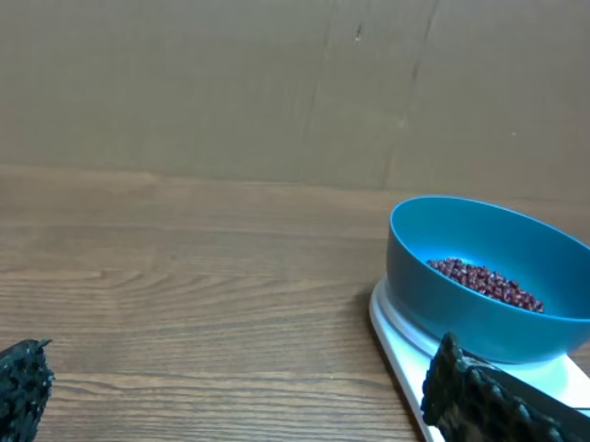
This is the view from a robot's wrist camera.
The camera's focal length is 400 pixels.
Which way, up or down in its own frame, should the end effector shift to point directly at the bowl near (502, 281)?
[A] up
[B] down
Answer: B
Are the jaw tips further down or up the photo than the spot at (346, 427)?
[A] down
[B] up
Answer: B
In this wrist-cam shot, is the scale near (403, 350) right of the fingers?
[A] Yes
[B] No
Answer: A
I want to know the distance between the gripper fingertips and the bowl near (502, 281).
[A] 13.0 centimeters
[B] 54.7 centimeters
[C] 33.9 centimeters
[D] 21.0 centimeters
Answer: C
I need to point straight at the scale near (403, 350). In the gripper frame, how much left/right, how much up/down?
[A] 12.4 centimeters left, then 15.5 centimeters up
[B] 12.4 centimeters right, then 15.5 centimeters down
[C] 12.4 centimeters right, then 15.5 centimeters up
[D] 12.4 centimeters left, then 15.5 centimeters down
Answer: B
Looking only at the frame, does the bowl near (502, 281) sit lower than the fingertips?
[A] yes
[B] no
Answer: B
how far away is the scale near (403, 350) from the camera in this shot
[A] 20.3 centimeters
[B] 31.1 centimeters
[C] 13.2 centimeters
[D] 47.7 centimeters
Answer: B
